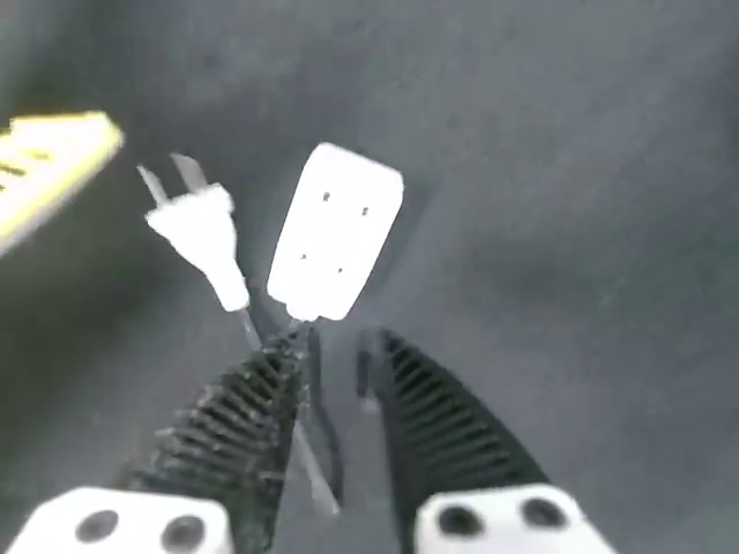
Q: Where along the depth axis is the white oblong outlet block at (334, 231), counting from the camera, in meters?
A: Approximately 0.168 m.
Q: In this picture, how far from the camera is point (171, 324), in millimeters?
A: Approximately 199 mm.
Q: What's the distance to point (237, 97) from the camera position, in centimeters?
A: Approximately 16.1 cm.
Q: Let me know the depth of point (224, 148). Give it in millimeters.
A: Approximately 168 mm.
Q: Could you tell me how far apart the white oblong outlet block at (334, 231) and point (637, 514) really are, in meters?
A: Approximately 0.194 m.
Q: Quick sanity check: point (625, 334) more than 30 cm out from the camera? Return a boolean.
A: False
